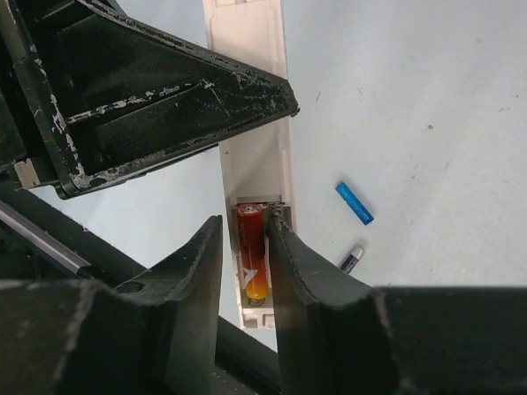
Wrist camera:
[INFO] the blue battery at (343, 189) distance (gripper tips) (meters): 0.186
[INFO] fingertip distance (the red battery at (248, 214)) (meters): 0.014
